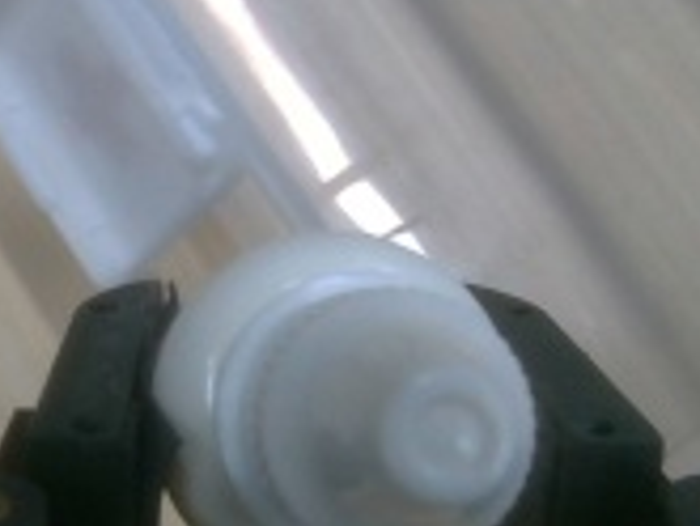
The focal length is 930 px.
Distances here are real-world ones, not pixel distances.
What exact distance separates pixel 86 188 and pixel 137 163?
2.0 cm

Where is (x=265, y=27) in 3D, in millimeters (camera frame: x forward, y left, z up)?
(275, 26, 70)

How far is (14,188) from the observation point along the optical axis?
25.3 cm

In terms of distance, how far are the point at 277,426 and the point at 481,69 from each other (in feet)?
0.743

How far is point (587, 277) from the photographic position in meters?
0.281

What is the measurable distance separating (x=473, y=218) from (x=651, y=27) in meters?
0.083

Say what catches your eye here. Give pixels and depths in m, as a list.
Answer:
- nozzle cap (341, 417): 0.071 m

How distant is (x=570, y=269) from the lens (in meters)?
0.280

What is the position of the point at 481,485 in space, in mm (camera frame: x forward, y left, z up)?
(69, -9, -16)

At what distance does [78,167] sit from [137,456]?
141 millimetres

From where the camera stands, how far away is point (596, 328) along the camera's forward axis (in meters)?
0.279

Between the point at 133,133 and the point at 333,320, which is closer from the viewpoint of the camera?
the point at 333,320

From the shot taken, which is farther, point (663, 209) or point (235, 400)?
point (663, 209)

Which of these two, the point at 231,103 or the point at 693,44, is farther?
the point at 693,44

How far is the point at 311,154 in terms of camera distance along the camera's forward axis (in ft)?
0.890

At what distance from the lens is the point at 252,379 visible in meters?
0.077

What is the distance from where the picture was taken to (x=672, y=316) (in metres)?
0.284

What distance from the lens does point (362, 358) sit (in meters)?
0.073
